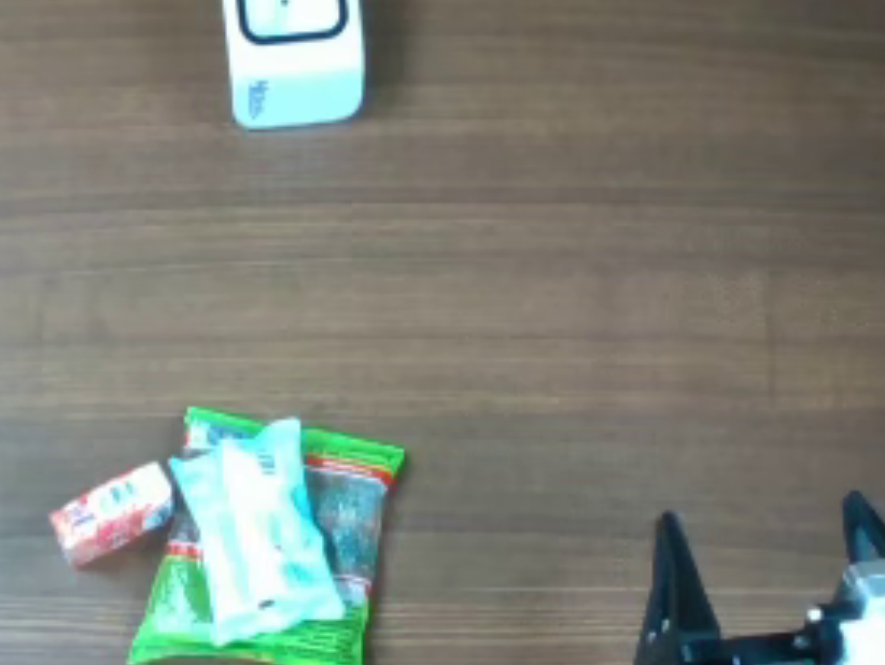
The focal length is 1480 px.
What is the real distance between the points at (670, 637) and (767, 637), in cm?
4.3
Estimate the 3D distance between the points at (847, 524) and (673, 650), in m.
0.138
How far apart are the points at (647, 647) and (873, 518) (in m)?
0.129
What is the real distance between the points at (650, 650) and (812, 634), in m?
0.077
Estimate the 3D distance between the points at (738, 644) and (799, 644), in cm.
2.9
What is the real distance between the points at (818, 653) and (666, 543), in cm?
8.8
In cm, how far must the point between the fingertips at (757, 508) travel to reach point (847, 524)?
5.0
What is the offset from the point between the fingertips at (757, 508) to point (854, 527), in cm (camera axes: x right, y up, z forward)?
5.0, -1.0, 0.2
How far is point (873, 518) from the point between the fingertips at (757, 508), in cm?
5.5
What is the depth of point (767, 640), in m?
0.682
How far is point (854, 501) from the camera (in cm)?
74.3
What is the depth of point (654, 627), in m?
0.736
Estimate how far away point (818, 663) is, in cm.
67.9
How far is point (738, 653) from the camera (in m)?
0.679
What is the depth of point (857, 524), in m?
0.746
